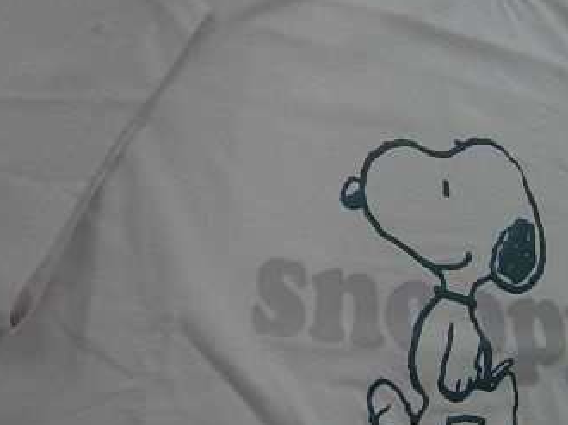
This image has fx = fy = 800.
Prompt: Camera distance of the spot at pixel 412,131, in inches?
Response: The depth is 16.0 inches.

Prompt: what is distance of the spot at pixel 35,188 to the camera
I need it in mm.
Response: Looks like 313 millimetres.

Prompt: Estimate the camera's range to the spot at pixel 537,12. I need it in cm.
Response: The camera is 45.8 centimetres from the spot at pixel 537,12.

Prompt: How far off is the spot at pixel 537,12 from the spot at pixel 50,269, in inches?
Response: About 12.1 inches.

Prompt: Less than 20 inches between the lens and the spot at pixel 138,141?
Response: Yes

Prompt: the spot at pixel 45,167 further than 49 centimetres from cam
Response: No

